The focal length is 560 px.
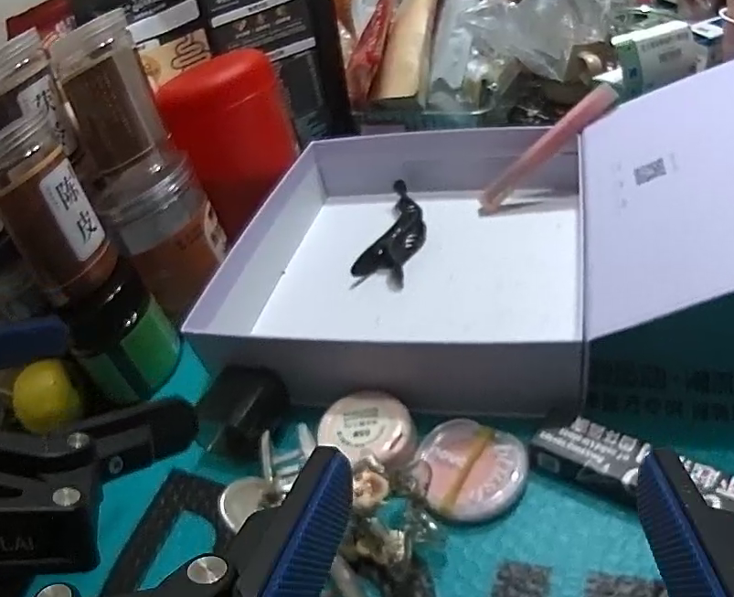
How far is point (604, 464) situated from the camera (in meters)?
0.225

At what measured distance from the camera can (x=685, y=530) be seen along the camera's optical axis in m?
0.077

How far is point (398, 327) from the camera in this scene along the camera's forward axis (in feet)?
1.152

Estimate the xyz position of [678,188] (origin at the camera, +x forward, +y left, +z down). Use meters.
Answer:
(0.252, -0.157, -0.058)

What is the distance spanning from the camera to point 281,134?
42.5 cm

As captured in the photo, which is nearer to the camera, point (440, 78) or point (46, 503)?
point (46, 503)

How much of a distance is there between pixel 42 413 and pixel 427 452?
0.876ft

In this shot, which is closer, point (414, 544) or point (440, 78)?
point (414, 544)

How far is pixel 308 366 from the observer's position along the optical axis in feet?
0.973

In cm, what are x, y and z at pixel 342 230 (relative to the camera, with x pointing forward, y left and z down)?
(44.7, 2.0, -5.3)

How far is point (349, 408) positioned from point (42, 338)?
0.158 m

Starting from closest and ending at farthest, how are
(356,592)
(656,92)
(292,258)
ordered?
(356,592) < (656,92) < (292,258)

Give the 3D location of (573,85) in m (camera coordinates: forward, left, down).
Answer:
(0.535, -0.209, -0.228)

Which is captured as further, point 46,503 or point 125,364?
point 125,364

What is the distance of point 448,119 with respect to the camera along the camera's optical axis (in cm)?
50.1

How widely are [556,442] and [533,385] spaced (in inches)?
1.25

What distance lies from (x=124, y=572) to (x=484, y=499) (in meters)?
0.201

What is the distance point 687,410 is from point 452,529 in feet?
0.445

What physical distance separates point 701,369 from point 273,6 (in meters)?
0.448

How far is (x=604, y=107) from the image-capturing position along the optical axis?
36.0 centimetres

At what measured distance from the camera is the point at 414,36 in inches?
19.28

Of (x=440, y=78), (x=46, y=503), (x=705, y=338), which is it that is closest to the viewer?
(x=46, y=503)

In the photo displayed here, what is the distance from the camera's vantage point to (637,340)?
0.968 ft
